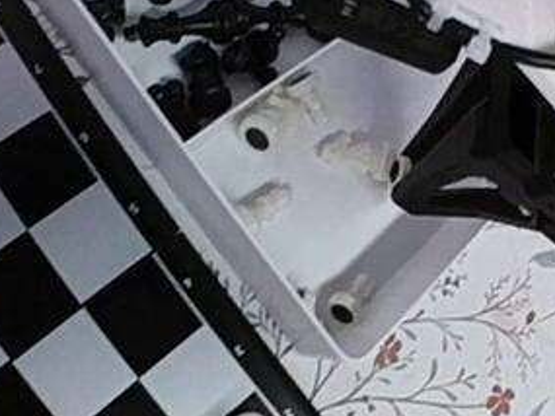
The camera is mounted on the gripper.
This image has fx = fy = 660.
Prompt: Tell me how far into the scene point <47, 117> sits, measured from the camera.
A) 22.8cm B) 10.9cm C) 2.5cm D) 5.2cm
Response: A) 22.8cm

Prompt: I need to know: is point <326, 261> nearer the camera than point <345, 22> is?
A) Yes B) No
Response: B) No

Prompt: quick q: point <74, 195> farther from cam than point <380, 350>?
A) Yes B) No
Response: B) No

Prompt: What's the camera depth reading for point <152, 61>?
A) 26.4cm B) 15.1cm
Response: A) 26.4cm

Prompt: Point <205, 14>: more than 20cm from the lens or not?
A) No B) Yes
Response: B) Yes

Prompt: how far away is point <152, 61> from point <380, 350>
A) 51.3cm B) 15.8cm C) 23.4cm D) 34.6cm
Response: B) 15.8cm

